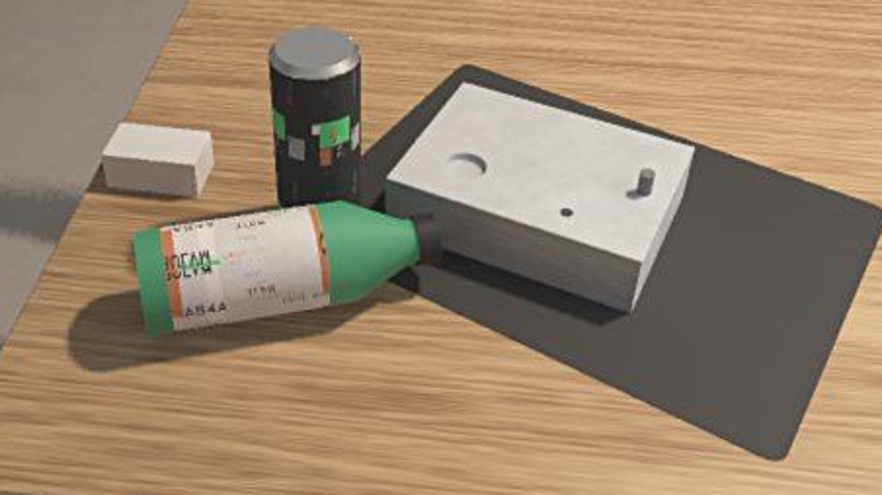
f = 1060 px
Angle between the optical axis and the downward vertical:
47°
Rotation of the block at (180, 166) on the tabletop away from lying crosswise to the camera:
7°
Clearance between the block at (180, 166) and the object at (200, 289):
0.076 m
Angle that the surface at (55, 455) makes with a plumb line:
90°
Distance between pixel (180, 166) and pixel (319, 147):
0.123 m
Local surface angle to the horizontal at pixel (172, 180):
90°
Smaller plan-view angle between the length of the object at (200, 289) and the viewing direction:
71°
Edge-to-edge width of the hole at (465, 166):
0.027 m
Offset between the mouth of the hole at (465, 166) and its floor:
0.005 m
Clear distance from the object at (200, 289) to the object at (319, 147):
0.006 m
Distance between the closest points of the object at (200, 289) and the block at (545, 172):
0.013 m
